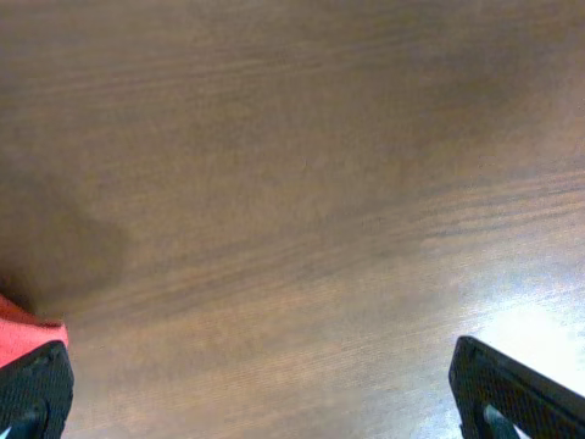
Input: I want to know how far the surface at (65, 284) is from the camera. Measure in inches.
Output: 11.4in.
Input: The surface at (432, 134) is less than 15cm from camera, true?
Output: Nope.
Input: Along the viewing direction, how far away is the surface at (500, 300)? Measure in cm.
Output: 35.5cm.
